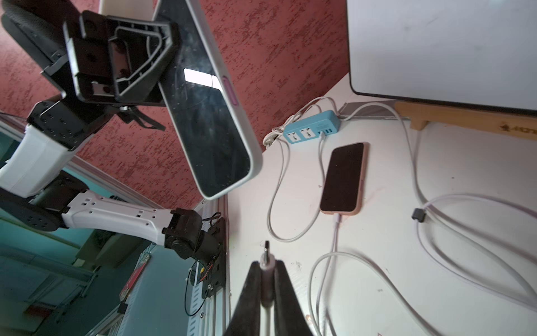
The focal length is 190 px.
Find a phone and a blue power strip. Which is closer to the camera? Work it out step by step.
Phone: pixel (345, 174), depth ~ 37.3 cm
Blue power strip: pixel (304, 130), depth ~ 51.8 cm
Comparison: 37.3 < 51.8
Closer: phone
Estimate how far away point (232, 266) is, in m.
0.449
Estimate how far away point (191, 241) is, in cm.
43.0
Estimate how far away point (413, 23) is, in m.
0.275
